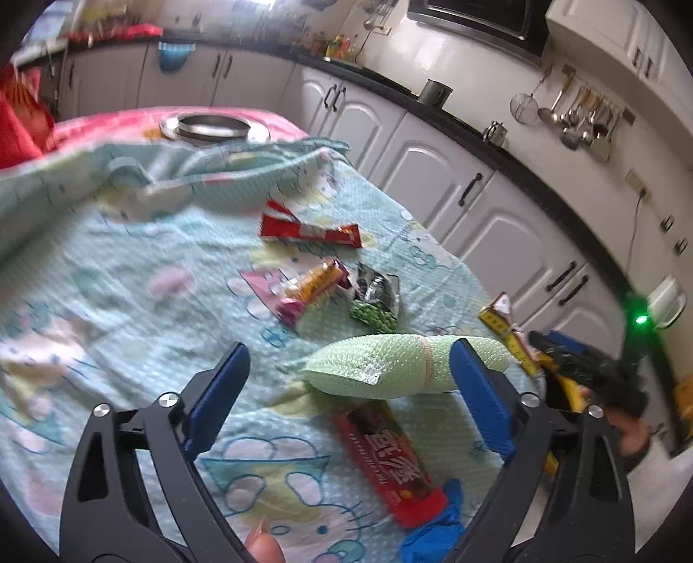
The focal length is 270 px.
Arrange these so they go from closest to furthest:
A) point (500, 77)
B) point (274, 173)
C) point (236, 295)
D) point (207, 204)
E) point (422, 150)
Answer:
point (236, 295) → point (207, 204) → point (274, 173) → point (422, 150) → point (500, 77)

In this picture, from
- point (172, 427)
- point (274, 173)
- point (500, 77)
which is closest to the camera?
point (172, 427)

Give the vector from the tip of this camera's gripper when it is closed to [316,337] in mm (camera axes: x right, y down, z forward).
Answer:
(-21, 11, 64)

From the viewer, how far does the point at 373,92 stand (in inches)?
35.34

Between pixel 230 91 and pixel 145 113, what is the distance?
38.40 inches

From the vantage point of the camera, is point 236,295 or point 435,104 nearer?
point 236,295

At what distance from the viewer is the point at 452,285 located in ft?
1.10

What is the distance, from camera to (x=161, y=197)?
19.9 cm

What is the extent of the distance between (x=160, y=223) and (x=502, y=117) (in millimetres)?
1464

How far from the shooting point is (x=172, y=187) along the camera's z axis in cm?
20.7

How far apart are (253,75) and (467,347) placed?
5.066 ft

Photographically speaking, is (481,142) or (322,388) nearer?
(322,388)

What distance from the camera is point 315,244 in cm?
27.0

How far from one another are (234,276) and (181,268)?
1.72 inches

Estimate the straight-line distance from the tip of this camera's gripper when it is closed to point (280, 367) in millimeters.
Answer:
61

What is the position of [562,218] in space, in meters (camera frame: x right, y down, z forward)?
(0.603, -0.159, 0.550)

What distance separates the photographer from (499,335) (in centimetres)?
30.9

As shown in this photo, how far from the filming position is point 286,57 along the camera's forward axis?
106.7 cm

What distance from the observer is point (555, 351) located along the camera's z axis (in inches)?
8.02

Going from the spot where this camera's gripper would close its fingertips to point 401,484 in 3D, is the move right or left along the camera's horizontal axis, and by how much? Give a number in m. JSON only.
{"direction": "right", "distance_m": 0.033}

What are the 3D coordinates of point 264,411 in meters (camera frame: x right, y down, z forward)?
(-0.049, 0.082, 0.141)

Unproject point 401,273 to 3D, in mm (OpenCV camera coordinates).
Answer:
(63, -3, 302)

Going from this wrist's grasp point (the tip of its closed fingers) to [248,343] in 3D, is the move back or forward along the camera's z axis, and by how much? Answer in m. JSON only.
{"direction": "forward", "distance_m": 0.035}

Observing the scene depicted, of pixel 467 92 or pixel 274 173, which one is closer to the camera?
pixel 274 173

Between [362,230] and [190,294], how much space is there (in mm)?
220

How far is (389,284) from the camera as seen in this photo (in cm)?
24.8

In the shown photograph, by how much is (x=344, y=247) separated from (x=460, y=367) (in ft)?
0.66
